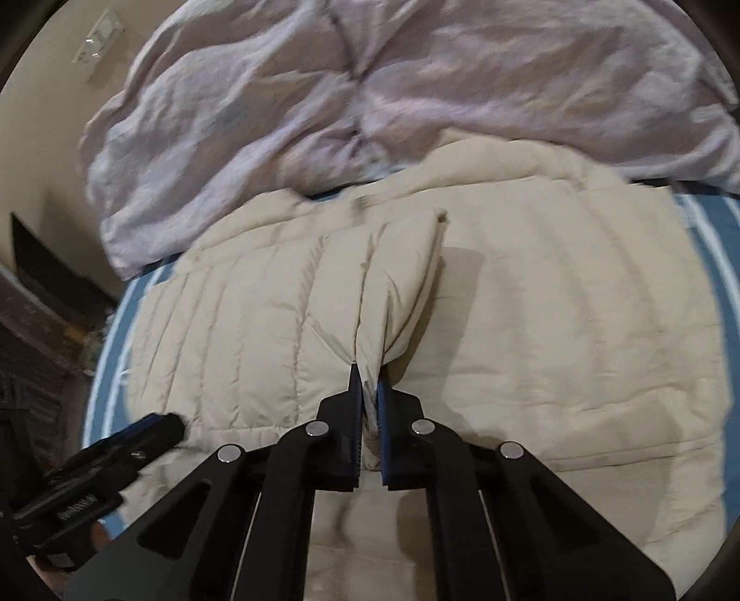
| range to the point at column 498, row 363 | 5 in |
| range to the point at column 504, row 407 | 5 in |
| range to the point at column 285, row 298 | 7 in |
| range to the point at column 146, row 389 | 8 in |
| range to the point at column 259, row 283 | 8 in |
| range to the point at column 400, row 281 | 6 in |
